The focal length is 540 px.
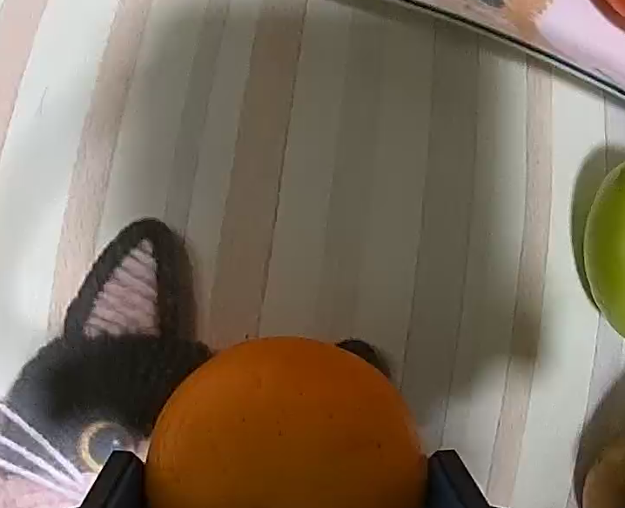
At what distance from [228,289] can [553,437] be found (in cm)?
12.1

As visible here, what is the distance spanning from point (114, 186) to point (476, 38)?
0.129 metres

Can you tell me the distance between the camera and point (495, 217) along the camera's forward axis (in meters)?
0.166

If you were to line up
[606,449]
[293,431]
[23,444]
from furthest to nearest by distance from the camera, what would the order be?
[606,449]
[23,444]
[293,431]

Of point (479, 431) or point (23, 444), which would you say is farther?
point (479, 431)

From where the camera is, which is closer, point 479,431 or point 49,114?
point 49,114

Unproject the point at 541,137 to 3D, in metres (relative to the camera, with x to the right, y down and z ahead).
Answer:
(0.081, -0.043, 0.174)

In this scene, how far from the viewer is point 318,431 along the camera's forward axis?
9.4cm

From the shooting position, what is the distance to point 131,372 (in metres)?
0.134

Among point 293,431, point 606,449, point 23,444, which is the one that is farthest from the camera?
point 606,449

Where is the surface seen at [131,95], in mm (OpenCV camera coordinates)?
(-50, -46, 141)

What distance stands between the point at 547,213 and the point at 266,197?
0.314ft

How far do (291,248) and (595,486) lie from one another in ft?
0.412

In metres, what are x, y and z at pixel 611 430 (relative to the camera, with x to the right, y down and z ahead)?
(0.115, 0.063, 0.172)

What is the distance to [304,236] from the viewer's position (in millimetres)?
149

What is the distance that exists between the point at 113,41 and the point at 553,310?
0.537 ft

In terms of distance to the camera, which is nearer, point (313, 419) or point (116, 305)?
point (313, 419)

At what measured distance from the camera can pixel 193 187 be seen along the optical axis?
5.64 inches

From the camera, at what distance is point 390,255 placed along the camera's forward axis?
0.509 feet

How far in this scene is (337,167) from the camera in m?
0.154

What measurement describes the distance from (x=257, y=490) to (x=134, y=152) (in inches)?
3.76

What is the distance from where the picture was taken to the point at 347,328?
15.0 centimetres

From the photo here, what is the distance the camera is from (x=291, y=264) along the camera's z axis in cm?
14.8
